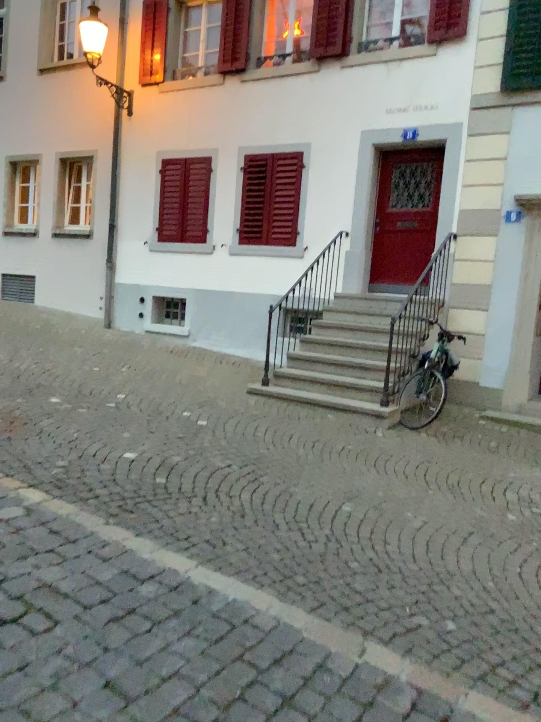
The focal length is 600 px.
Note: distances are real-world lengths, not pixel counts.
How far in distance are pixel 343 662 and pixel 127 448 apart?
2.67 m

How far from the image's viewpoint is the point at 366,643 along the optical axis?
2.52 metres

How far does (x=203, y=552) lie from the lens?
122 inches

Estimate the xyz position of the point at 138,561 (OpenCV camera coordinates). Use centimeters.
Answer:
(-63, 100, 288)

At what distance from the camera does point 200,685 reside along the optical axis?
204cm

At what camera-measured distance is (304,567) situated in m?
3.12

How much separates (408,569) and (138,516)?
1.54 m

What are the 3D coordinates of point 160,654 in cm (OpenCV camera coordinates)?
(-40, 110, 218)

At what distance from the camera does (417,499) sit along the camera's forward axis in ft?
14.4

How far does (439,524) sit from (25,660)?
2.75m

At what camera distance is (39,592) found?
2449mm

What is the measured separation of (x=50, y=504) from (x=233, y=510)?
1079mm

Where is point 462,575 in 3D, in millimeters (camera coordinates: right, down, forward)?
(1055, 1216, 3273)

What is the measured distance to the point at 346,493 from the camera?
430 centimetres

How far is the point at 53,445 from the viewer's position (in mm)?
4383

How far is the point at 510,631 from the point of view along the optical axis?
2.78 metres
